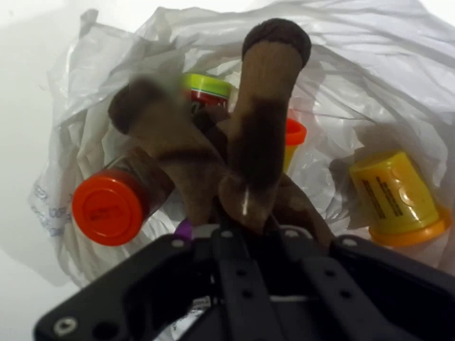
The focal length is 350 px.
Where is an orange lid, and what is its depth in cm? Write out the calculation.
Location: (108, 200)
Opposite edges: (91, 176), (130, 239)
Apparent span = √((130 − 91)² + (239 − 176)²) = 74 px
Real span ≈ 4.3 cm
Distance from the camera = focal length × real span / apparent span = 350 × 4.3 / 74 = 20.3 cm
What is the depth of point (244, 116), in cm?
13.8
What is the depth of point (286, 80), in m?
0.137
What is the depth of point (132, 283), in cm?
9.9
